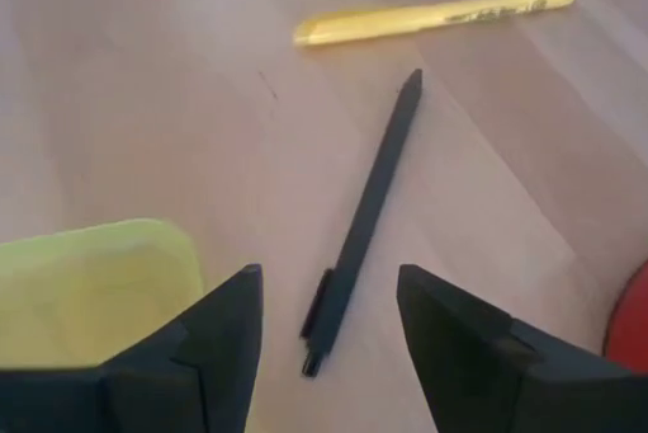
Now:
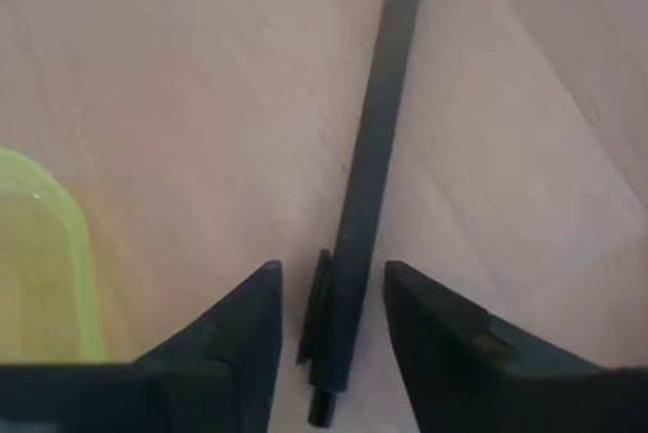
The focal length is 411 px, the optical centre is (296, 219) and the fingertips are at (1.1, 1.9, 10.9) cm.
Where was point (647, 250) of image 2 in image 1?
[572, 271]
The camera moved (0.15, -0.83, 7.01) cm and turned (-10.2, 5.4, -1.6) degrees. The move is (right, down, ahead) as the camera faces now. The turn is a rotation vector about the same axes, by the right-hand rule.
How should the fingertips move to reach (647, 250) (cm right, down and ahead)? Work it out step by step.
Match in image 1: (572, 271)
Lens distortion: small
With the camera's turn undone = (572, 271) rotated by (10.2, -5.4, 1.6) degrees = (517, 203)
Parallax in x = 517 - 647 = -130 px
Pixels from centre = 517 - 296 = 221 px
Depth = (focal length · move right - pixels from centre · move ahead) / parallax = (411 · 0.15 - 221 · 7.01) / (-130) = (61.65 - 1549.21) / (-130) = -1487.56 / (-130) = 11.4 cm
Right of the camera ≈ 9.9 cm
Down from the camera ≈ 0.9 cm
From the fingertips = (right, down, depth) - fingertips = (9.9, 0.9, 11.4) - (1.1, 1.9, 10.9) = (8.8, -1.0, 0.5) cm
Is that point where the fingertips would close? no
